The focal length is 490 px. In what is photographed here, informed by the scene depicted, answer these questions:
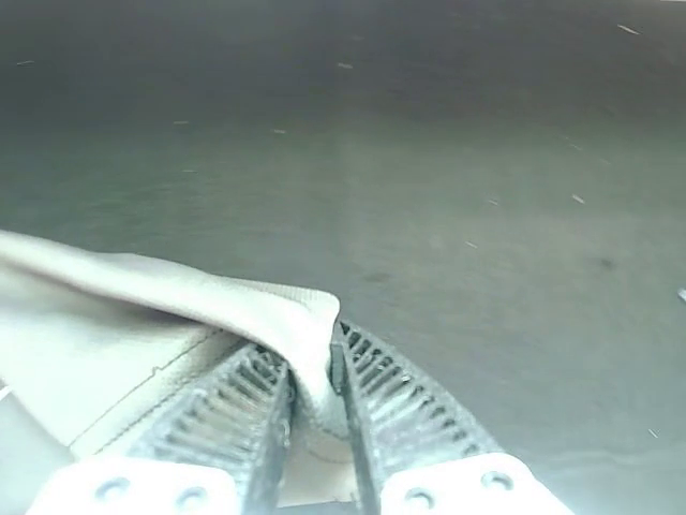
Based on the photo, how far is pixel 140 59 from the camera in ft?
1.014

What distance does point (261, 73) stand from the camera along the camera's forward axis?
1.027 ft

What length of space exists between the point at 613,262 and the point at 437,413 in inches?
10.22

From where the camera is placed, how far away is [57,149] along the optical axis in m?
0.293

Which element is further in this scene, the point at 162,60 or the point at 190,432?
the point at 162,60

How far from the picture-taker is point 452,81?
1.056 feet

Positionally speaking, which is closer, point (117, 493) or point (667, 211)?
point (117, 493)

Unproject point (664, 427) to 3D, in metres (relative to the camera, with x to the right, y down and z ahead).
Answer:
(0.191, 0.103, 0.284)

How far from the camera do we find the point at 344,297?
0.937ft

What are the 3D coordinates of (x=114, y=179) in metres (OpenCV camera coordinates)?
(-0.133, -0.042, 0.292)

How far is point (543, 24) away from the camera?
13.23 inches

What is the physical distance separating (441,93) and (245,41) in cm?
13.1

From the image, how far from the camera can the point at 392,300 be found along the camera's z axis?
28.7 cm

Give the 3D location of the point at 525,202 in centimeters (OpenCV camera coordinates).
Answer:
(11.9, -3.0, 30.7)

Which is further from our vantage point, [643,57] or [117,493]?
[643,57]

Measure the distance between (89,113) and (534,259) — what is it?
0.287 meters

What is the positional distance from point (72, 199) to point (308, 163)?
0.461 feet

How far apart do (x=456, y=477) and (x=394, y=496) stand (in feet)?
0.034

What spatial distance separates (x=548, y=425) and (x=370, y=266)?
135 millimetres

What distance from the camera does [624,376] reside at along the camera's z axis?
288 mm

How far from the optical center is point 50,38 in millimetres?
309
